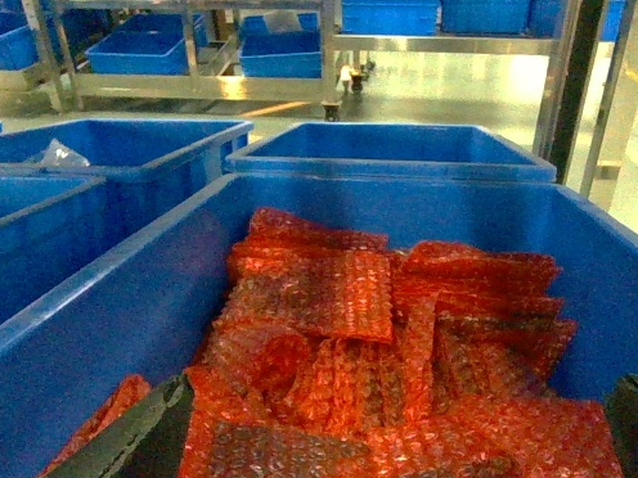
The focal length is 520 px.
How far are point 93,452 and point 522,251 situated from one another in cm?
51.7

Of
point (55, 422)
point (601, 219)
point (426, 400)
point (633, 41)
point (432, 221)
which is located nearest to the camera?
point (55, 422)

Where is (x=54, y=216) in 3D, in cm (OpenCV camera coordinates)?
(-23.1, -1.9, 46.1)

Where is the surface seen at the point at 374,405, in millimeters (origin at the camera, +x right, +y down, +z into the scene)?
(35, 104, 311)

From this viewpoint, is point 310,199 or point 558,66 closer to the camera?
point 310,199

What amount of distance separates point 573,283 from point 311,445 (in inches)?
11.15

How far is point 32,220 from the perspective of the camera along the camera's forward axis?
0.43 m

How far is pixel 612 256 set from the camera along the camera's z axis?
13.96 inches

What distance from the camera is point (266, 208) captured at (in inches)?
20.28

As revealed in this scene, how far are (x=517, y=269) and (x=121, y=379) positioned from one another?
1.057ft

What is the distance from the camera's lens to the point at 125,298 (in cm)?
30.8

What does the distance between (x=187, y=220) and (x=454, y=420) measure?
24.9 centimetres

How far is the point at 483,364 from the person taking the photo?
1.248 feet

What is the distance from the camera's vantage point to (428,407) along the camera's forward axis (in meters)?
0.29

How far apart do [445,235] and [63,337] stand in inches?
15.33

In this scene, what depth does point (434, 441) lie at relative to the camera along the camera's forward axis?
25.6 centimetres

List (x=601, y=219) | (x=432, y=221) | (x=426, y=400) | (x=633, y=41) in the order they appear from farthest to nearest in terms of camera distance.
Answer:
1. (x=633, y=41)
2. (x=432, y=221)
3. (x=601, y=219)
4. (x=426, y=400)

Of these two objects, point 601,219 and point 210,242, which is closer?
point 601,219

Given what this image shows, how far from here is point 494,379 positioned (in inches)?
13.77

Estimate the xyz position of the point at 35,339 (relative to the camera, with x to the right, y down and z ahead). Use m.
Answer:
(-0.126, 0.045, 0.231)

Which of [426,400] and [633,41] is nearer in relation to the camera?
[426,400]

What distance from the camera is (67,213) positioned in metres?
0.48

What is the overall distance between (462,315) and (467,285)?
3.0 cm
